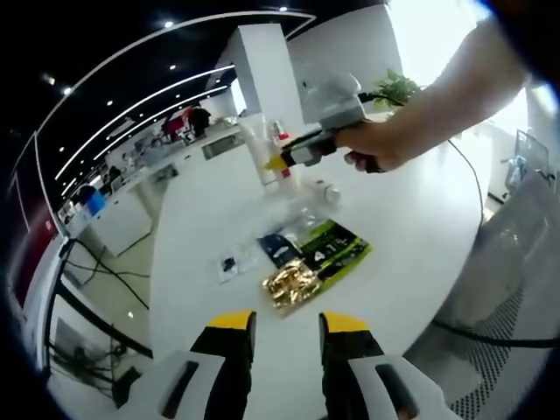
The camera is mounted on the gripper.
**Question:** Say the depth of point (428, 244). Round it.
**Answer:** 8 inches

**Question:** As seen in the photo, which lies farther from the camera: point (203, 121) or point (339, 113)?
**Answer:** point (203, 121)

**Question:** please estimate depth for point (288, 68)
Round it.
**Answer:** 79 inches

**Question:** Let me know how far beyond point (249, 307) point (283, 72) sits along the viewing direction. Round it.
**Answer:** 71 inches

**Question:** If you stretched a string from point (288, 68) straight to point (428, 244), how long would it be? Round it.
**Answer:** 118 inches

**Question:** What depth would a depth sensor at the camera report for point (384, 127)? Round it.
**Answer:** 7 inches

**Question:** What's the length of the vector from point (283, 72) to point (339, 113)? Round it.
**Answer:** 111 inches

